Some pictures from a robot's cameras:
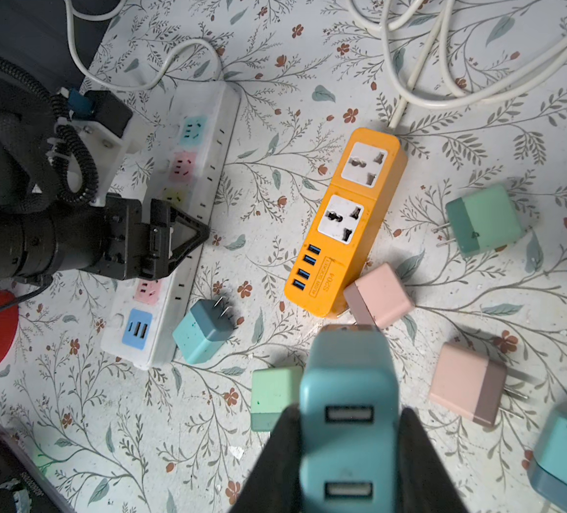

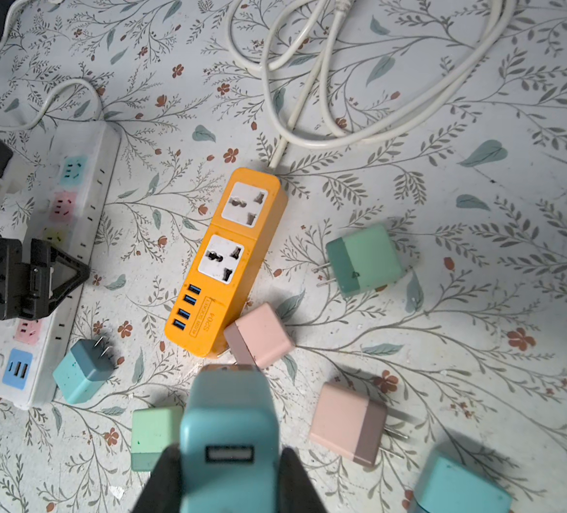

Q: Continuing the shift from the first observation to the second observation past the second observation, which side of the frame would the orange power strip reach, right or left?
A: left
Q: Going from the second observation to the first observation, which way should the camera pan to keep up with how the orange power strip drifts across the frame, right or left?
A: right
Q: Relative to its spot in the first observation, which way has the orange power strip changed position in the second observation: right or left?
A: left
